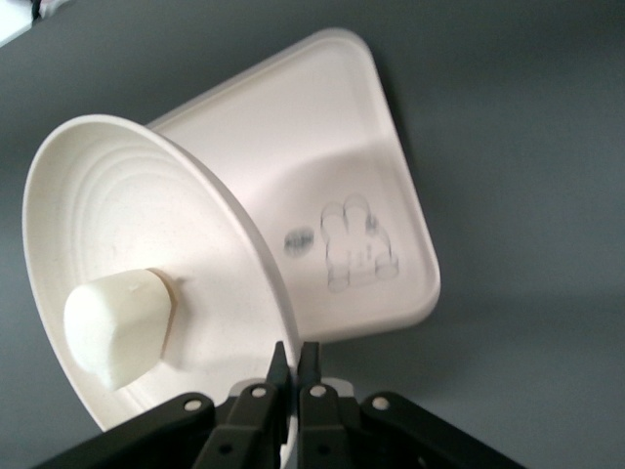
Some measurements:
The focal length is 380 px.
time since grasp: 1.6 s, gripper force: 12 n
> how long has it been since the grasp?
it's been 1.6 s since the grasp.
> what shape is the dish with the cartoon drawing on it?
rectangular with rounded corners
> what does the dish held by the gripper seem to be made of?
it looks like it's made of white plastic or ceramic.
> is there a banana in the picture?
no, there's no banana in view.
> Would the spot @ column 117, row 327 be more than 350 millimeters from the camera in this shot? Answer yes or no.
no
